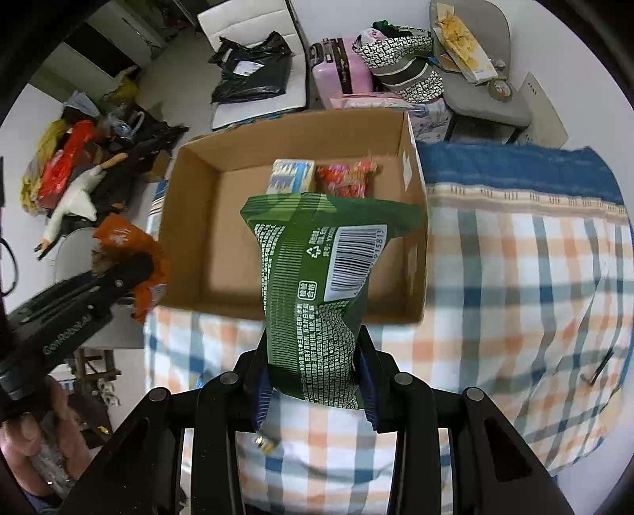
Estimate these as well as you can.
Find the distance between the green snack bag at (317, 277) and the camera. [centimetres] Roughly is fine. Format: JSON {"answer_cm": 8}
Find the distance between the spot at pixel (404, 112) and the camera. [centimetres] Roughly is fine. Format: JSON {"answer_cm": 24}
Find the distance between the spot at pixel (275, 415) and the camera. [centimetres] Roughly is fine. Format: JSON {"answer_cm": 32}
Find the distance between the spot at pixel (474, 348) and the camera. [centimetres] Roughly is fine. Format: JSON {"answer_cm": 28}
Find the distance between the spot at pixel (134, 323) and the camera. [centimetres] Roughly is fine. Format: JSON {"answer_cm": 67}
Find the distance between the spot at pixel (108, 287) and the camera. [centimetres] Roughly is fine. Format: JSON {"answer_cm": 11}
